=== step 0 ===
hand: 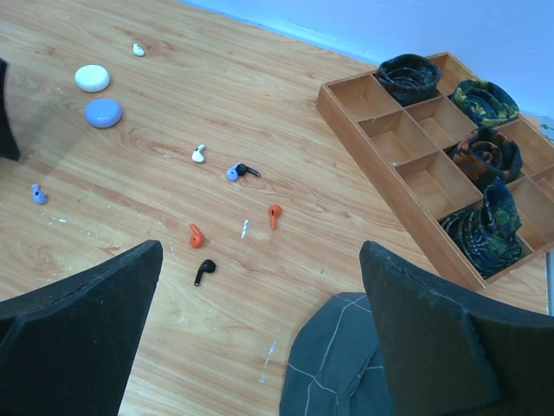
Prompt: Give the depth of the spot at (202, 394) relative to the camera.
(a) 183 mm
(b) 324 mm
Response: b

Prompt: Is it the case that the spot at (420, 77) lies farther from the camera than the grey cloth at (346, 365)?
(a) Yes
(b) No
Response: a

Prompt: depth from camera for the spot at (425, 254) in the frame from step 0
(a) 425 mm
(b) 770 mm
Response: a

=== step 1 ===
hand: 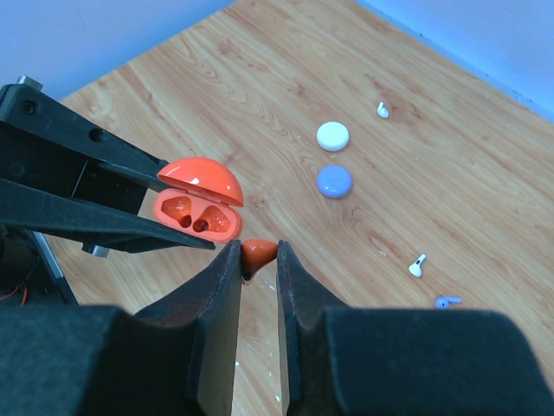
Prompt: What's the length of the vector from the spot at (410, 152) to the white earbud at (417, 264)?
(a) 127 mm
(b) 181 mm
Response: b

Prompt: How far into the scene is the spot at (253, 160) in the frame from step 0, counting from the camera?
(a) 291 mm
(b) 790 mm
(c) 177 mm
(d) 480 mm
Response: d

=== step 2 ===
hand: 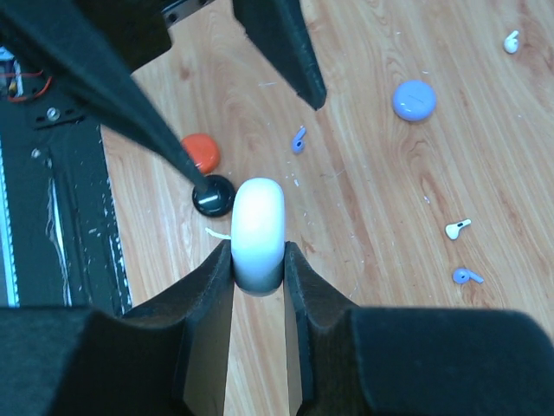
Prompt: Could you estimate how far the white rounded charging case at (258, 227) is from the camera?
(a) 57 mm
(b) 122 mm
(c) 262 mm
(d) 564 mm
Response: b

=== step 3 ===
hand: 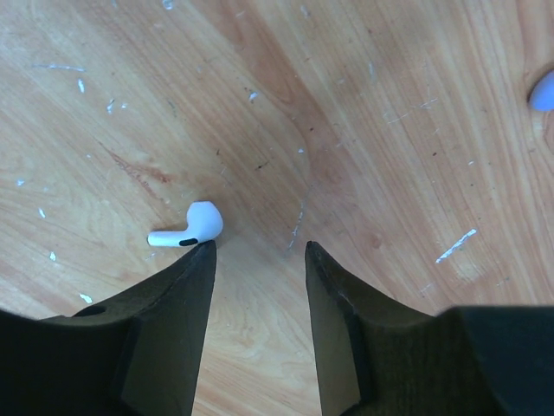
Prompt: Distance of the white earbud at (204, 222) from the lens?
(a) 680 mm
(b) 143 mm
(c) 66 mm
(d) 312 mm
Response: b

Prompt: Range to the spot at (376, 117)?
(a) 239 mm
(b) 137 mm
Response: b

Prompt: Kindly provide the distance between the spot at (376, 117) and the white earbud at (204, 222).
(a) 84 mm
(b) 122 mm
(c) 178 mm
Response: a

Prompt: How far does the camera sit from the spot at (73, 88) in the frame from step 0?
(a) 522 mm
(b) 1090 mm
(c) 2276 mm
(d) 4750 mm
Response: a

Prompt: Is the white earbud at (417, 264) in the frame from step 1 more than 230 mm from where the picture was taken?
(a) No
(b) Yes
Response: b

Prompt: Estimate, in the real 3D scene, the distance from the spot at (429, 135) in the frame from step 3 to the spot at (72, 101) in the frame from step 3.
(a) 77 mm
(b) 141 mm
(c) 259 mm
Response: b

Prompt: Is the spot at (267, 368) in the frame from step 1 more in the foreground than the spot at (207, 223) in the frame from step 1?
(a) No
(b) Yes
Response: a

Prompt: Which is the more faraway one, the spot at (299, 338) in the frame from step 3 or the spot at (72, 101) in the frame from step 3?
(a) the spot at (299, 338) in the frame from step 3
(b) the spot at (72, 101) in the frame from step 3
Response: a

